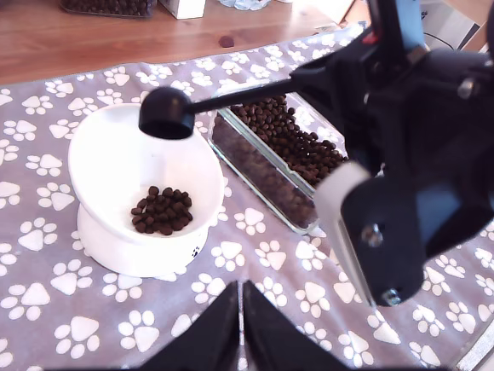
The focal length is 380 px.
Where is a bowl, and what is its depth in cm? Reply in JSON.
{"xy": [112, 171], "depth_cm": 32.4}
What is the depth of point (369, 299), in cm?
16.2
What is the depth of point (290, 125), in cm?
46.0
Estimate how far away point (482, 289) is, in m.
0.42
